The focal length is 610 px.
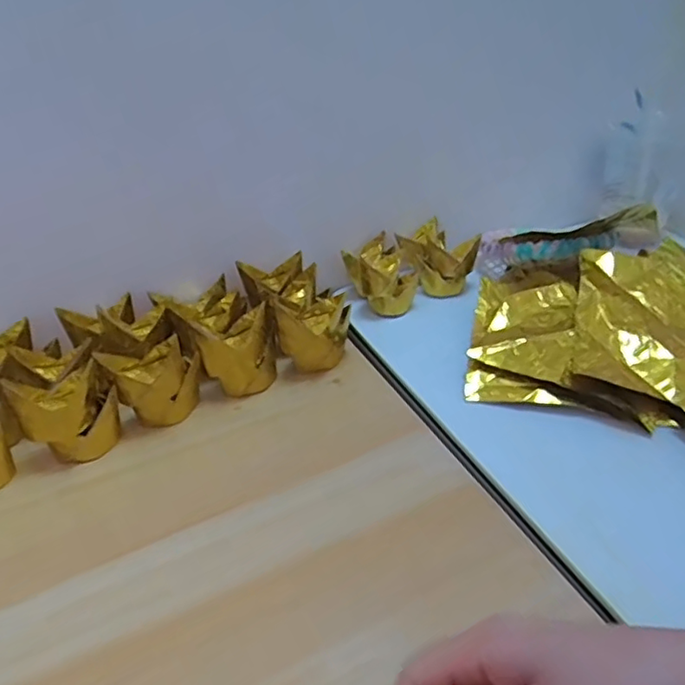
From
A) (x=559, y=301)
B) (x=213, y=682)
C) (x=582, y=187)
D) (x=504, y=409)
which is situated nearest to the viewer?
(x=213, y=682)

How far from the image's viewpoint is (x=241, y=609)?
341mm

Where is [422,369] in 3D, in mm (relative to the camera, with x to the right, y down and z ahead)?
(63, 21, 481)

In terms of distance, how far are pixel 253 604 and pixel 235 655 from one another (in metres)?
0.028

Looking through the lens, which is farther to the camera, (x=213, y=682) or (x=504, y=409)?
(x=504, y=409)

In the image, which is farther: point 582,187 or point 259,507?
point 582,187

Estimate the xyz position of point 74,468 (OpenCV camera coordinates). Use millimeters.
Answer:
(-187, 88, 432)

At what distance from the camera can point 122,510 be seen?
420 millimetres

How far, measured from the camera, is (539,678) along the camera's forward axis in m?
0.233

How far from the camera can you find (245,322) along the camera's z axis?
0.478 meters

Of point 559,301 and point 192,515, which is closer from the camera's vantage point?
point 192,515

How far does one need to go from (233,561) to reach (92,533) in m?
0.112

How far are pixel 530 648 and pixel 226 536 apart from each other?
0.197 m

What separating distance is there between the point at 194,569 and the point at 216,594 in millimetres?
21

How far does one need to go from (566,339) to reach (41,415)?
38.0 centimetres

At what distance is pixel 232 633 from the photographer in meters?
0.331

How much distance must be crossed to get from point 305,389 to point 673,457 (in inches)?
10.48

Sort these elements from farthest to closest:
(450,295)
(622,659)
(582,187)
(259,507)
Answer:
(582,187)
(450,295)
(259,507)
(622,659)

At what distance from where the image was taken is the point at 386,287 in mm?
534

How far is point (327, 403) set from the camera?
477 millimetres

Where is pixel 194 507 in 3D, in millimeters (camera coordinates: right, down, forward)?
(-101, 112, 421)

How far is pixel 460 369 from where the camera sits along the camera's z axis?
1.547ft

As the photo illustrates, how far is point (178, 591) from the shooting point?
13.82 inches
